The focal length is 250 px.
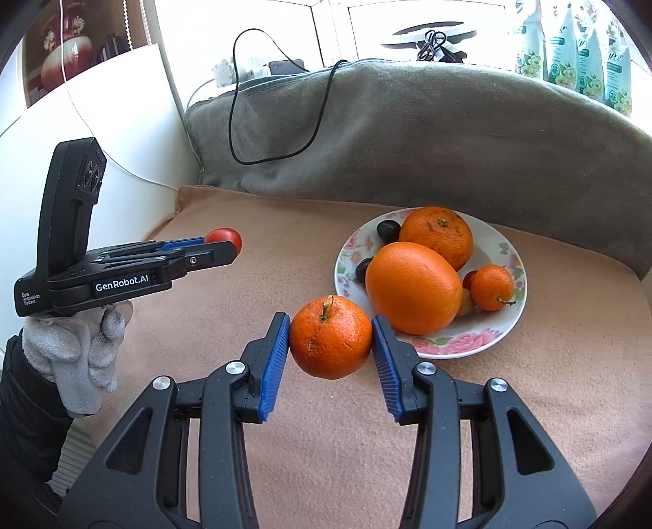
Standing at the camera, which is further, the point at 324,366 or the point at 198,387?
the point at 324,366

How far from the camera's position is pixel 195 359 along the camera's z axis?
0.209 meters

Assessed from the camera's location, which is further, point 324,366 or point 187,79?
point 187,79

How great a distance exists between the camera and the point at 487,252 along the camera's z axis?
0.217 metres

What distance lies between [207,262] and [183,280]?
0.178m

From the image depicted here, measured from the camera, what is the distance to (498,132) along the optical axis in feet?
0.587

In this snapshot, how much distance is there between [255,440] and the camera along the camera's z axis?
0.479 feet

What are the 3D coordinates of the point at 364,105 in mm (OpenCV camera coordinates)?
(39, -163, 231)

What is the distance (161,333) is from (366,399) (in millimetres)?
237

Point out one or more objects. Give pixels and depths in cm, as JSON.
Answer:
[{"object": "white wall", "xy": [135, 191], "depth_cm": 36.9}, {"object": "tomato", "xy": [222, 236], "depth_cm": 19.3}, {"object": "small tangerine", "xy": [492, 287], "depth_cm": 15.9}]

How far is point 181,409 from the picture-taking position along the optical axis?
5.8 centimetres

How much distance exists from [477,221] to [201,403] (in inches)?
11.06

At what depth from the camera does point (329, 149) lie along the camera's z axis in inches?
11.13

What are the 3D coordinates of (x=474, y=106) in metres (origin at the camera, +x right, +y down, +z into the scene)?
(0.138, -0.142, 0.174)

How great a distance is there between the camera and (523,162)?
18.2 centimetres

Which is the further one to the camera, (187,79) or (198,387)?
(187,79)

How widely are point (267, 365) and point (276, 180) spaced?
0.332 m

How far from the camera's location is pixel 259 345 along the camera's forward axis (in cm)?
9.0
